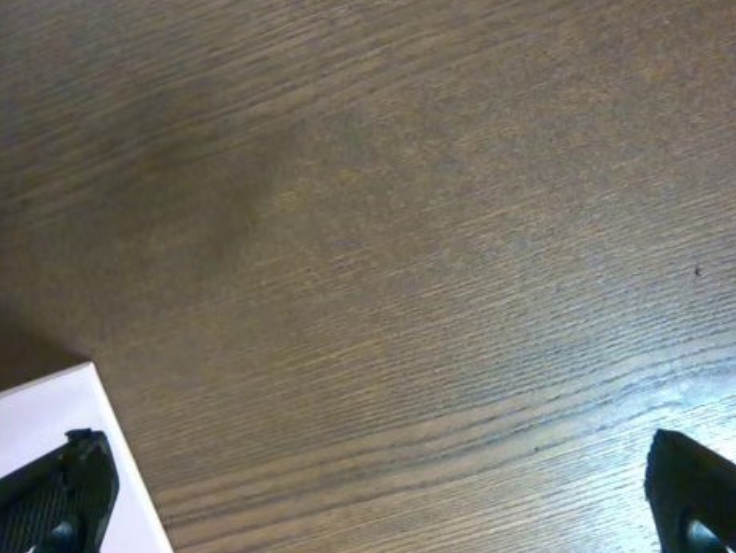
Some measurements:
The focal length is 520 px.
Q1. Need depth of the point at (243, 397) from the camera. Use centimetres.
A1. That's 23 cm.

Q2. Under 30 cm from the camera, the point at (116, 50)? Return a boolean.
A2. true

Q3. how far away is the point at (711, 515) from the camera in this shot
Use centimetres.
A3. The point at (711, 515) sits about 8 cm away.

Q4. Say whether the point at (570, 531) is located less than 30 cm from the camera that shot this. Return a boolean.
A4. true

